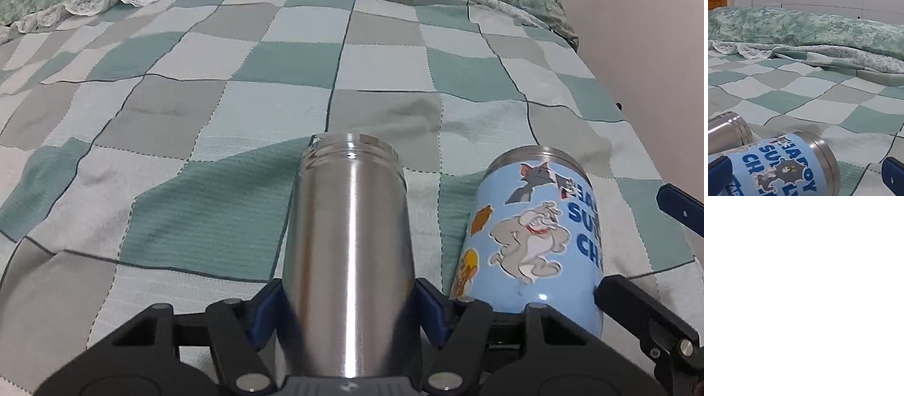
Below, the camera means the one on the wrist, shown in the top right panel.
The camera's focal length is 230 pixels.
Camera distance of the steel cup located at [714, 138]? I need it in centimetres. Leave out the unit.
24
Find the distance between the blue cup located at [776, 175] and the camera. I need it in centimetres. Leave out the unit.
16
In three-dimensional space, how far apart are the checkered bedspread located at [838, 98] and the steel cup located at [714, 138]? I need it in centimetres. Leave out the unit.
31
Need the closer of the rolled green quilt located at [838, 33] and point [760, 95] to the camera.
point [760, 95]
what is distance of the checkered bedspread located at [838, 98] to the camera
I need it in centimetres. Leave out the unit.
49
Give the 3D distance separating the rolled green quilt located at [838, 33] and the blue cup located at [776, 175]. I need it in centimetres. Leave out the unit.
67
